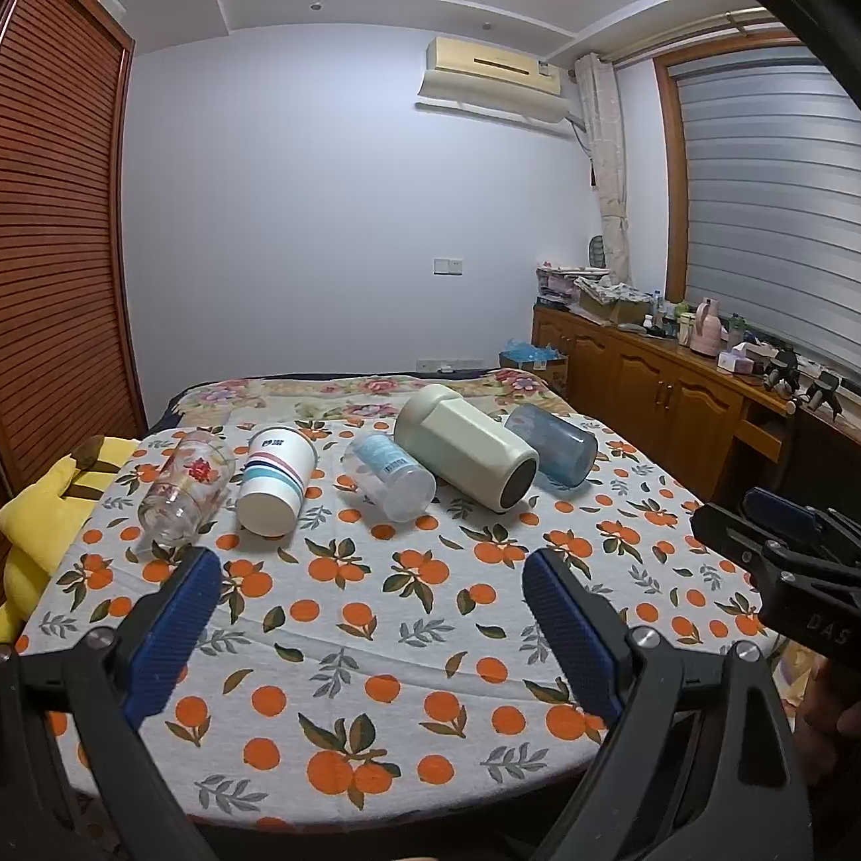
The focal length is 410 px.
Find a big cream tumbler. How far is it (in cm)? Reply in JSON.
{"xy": [464, 457], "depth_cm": 36.6}
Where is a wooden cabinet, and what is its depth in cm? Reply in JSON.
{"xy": [663, 391], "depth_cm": 135.7}
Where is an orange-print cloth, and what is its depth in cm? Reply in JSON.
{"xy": [352, 630], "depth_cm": 25.2}
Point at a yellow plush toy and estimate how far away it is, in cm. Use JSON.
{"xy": [47, 504], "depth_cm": 43.9}
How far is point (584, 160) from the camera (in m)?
1.93
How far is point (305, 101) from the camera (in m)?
1.63
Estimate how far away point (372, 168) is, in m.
1.87
